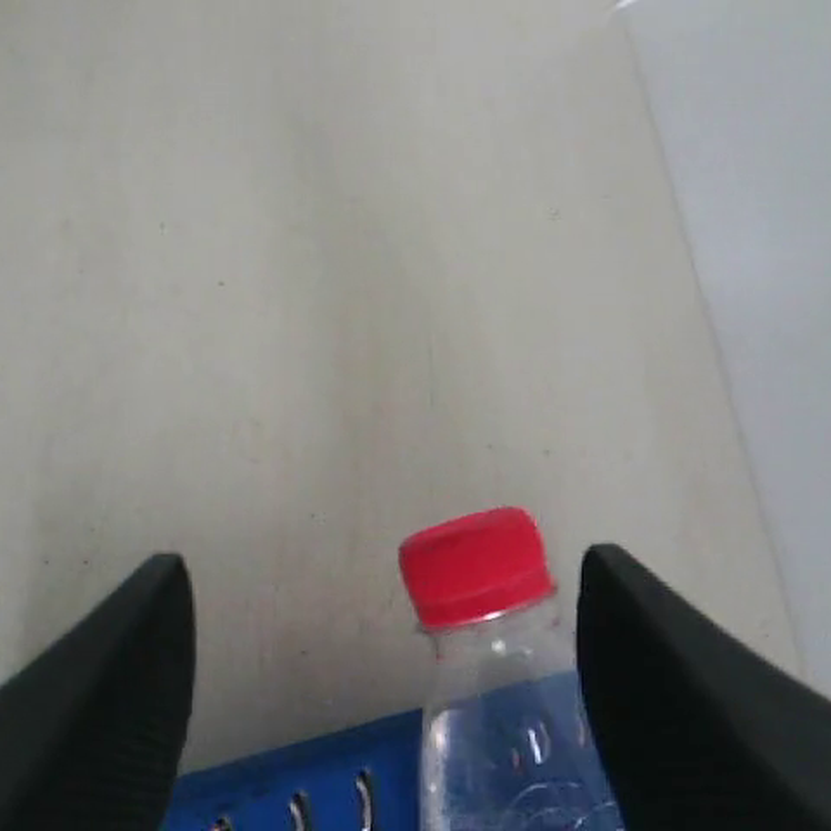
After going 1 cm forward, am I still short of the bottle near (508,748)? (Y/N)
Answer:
Y
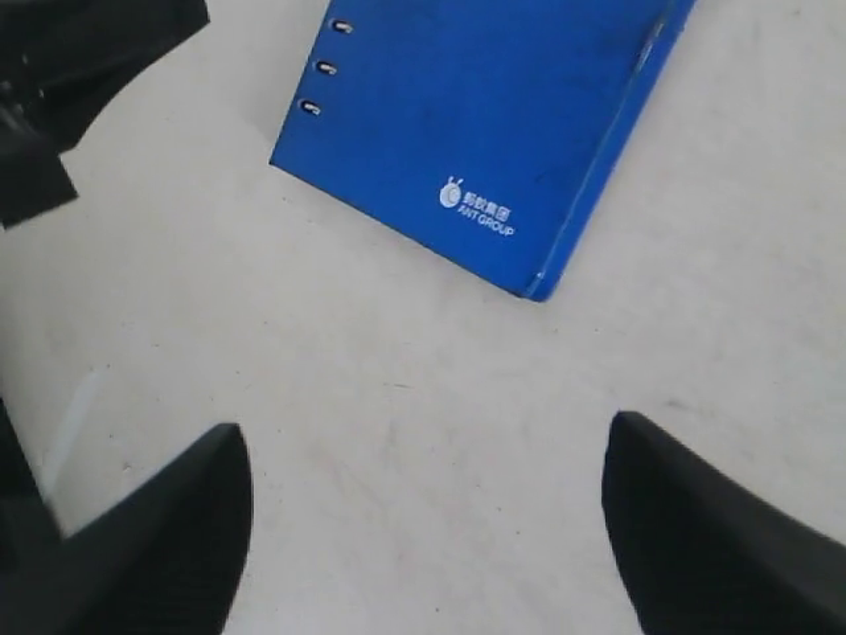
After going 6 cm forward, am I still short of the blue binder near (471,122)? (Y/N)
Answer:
Y
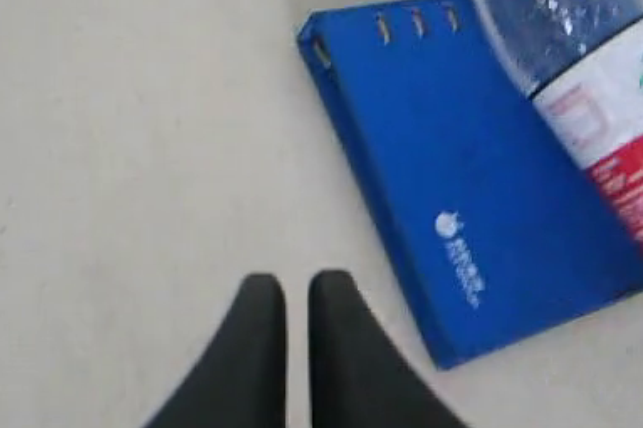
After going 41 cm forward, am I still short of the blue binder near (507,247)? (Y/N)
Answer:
N
